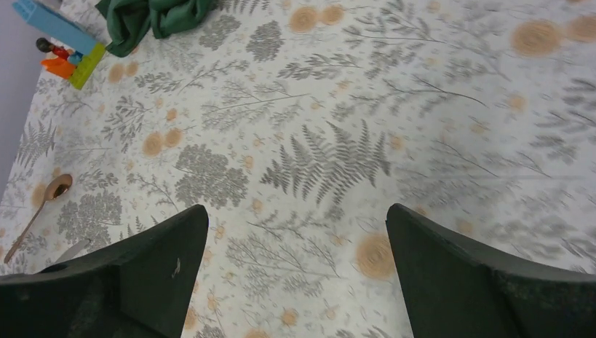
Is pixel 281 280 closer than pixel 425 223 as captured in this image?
No

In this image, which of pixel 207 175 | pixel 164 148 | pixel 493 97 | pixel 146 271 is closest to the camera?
pixel 146 271

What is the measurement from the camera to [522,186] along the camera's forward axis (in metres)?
0.283

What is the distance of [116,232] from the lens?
47.3 cm

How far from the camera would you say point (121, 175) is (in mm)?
495

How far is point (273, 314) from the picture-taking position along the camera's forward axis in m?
0.349

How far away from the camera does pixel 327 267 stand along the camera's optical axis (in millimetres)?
337

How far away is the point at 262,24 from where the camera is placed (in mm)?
446

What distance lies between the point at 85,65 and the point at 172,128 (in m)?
0.266

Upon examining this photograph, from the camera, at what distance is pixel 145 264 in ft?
0.295

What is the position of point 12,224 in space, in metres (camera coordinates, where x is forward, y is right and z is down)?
(0.585, -0.536, 0.105)

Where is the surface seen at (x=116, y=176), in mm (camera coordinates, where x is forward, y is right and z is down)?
(498, -288, 12)

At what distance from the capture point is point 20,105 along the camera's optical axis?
26.46 inches

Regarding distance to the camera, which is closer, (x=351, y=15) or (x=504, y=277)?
(x=504, y=277)

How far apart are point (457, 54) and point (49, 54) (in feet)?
2.542

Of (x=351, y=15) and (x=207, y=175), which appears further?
(x=207, y=175)

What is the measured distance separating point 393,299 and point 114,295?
285 millimetres

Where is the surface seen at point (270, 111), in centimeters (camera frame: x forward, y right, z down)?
(40.9, -3.6, -7.4)

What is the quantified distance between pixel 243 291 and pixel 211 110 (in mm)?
248

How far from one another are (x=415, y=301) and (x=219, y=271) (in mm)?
318

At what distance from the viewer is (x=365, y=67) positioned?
370 mm

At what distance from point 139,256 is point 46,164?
2.140ft

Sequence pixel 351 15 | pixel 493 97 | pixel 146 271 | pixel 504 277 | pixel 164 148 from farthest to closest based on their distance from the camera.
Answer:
pixel 164 148, pixel 351 15, pixel 493 97, pixel 146 271, pixel 504 277
